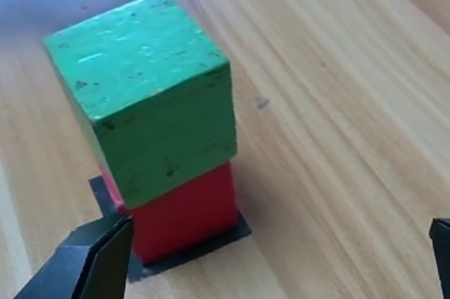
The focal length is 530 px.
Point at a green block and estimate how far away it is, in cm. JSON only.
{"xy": [146, 79], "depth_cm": 13.7}
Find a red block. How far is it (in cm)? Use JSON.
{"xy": [199, 208], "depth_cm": 18.3}
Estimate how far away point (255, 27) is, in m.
0.270
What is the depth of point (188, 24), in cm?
14.8
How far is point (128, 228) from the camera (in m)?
0.121
